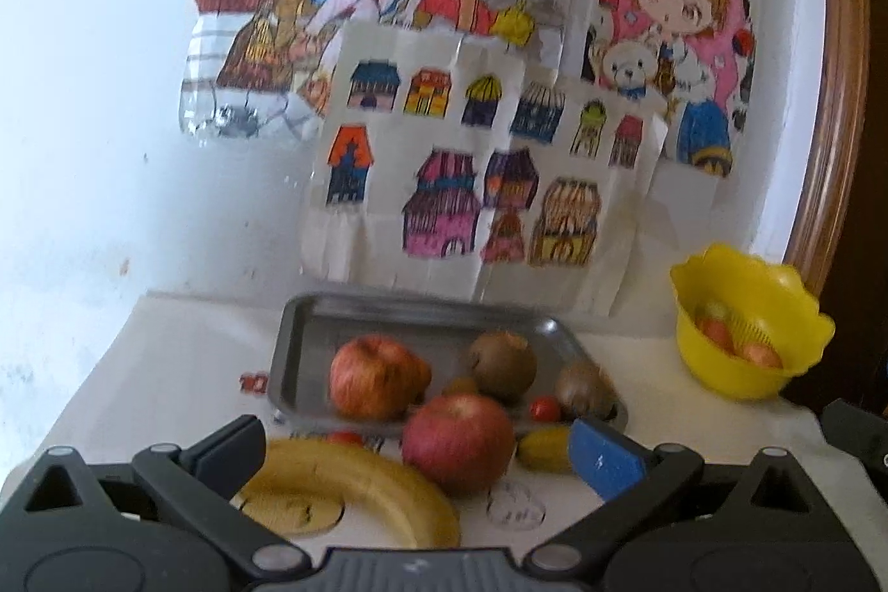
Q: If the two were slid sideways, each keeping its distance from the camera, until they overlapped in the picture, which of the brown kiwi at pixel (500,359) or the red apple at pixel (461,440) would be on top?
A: the red apple
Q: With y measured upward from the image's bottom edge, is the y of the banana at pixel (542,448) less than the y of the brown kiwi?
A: yes
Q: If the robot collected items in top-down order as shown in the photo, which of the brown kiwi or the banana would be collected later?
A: the banana
